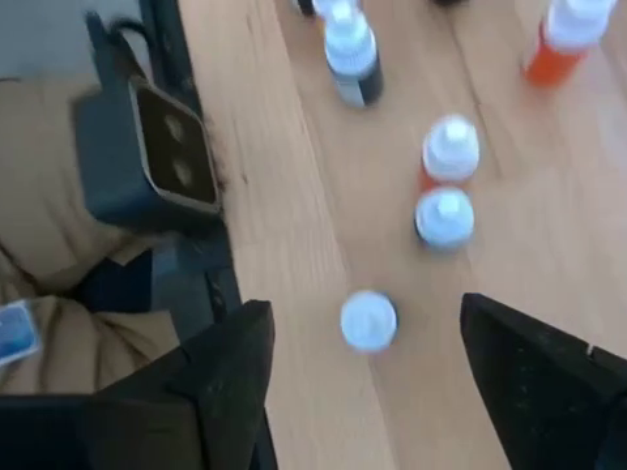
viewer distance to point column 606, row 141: 6.0 in.
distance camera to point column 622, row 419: 2.2 in.
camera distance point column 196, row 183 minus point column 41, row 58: -39.6 in.
